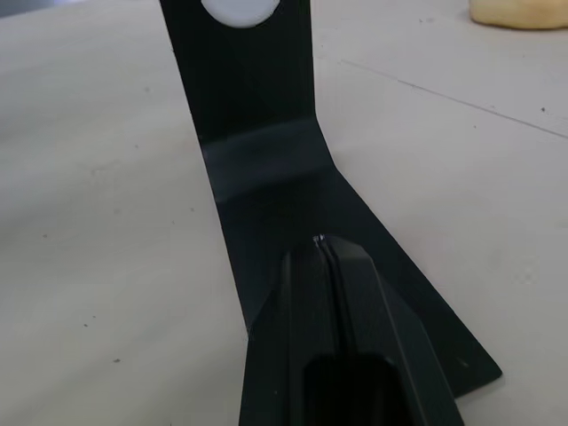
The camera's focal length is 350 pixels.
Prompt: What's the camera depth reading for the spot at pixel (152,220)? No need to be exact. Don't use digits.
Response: Thirteen centimetres

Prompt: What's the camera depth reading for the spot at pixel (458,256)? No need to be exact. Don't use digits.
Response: Eleven centimetres

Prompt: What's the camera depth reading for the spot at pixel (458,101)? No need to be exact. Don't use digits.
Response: Eighteen centimetres

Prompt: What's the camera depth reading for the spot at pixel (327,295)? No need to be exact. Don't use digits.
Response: Seven centimetres

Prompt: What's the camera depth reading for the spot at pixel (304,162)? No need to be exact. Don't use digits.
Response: Fourteen centimetres

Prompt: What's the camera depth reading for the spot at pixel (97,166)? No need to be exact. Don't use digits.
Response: Sixteen centimetres

